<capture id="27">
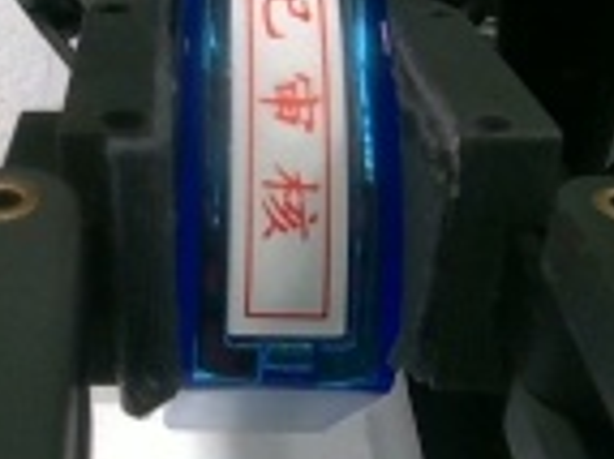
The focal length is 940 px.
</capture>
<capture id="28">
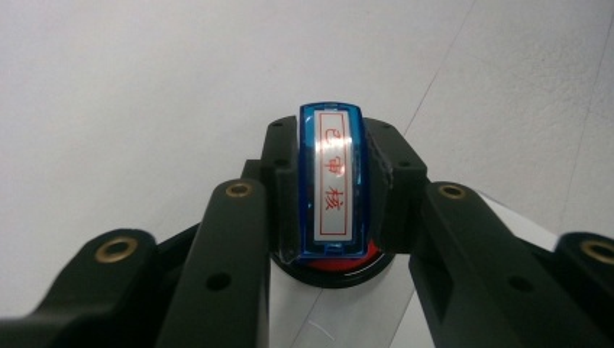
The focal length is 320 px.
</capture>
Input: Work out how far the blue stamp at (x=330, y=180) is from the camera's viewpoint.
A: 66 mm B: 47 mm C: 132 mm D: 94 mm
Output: D: 94 mm
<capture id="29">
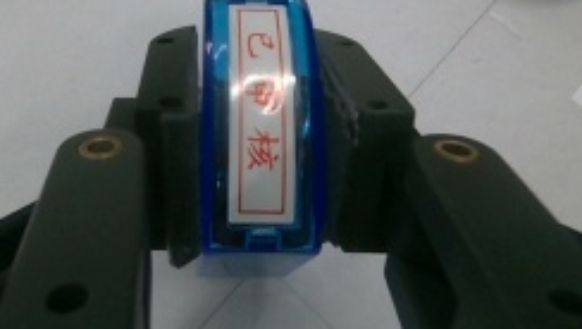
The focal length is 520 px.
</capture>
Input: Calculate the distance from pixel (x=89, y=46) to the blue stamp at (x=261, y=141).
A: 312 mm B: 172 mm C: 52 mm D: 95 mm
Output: D: 95 mm
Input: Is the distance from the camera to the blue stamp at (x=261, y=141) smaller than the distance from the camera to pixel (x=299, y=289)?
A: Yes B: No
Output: A: Yes
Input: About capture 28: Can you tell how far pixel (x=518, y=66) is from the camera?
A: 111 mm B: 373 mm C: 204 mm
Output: C: 204 mm
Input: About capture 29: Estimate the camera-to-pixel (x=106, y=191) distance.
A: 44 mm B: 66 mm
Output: B: 66 mm
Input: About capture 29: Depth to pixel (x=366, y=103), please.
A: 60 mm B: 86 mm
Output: B: 86 mm
